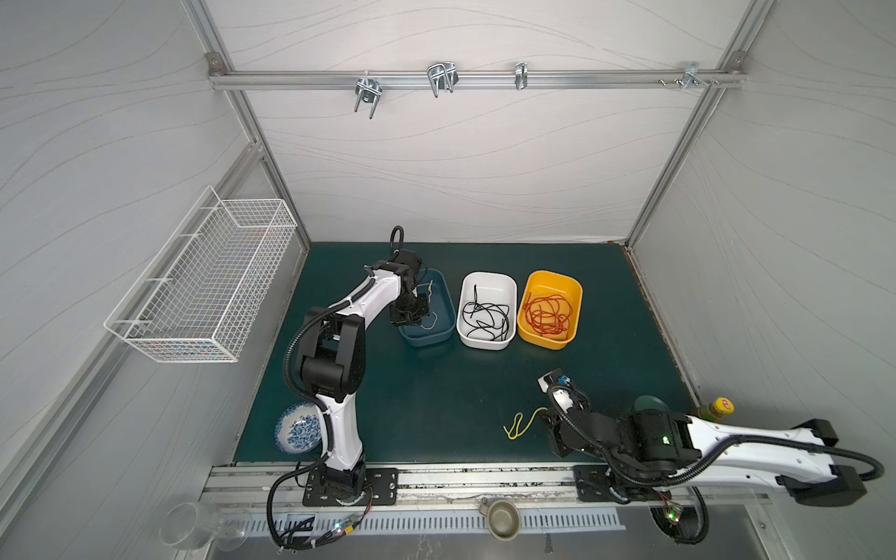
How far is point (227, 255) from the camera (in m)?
0.763
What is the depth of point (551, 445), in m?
0.630
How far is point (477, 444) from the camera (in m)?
0.825
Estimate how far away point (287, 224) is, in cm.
78.1
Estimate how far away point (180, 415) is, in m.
0.684
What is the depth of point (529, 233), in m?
1.239
